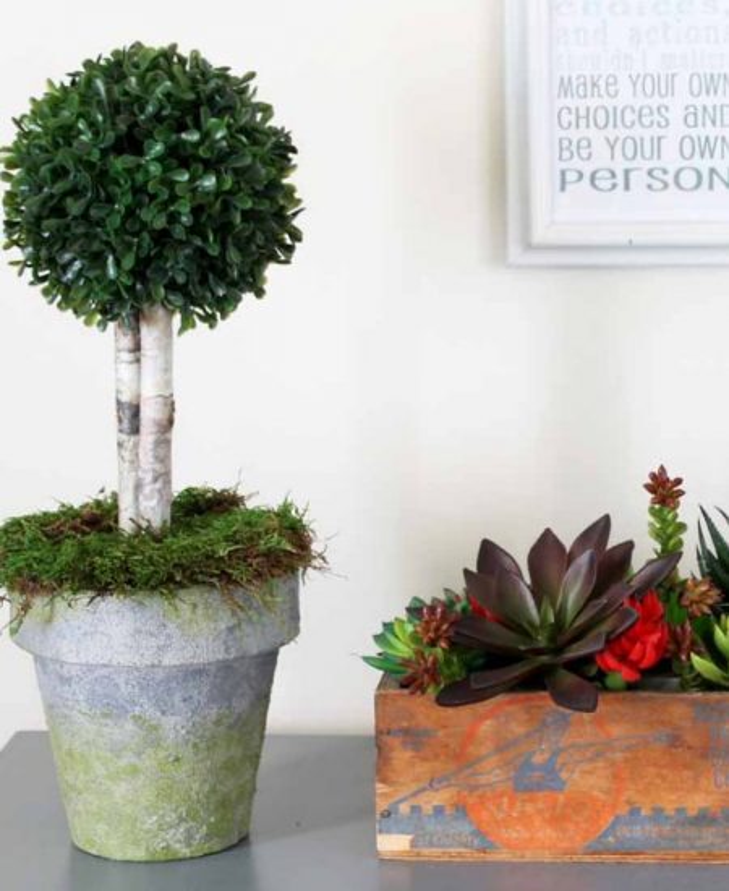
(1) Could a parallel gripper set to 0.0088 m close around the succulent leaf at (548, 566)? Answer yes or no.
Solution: No.
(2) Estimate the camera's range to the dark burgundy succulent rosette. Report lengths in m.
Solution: 1.21
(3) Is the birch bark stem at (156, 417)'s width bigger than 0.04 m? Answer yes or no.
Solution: No.
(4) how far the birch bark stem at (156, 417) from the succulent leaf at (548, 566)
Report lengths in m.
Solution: 0.22
